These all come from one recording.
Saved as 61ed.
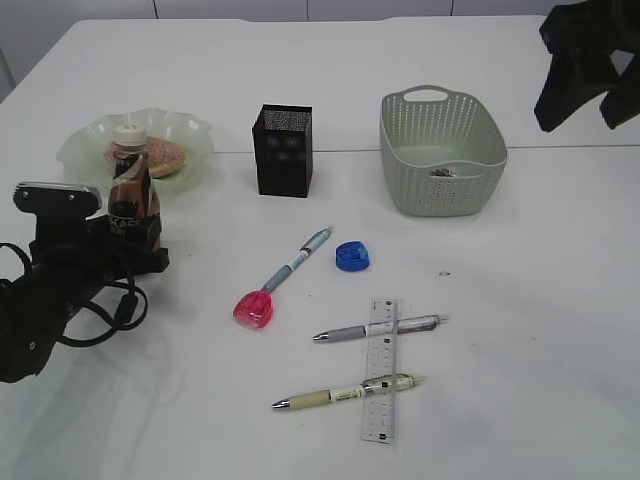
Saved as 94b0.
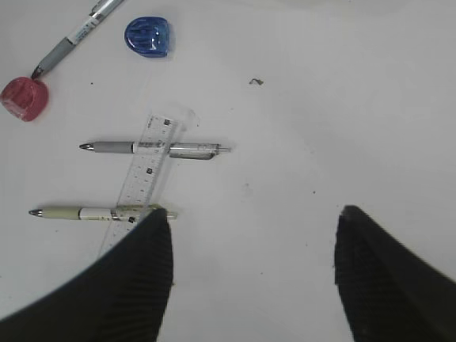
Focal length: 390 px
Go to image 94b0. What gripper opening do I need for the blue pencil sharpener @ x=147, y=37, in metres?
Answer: Around 0.042m, I'd say.
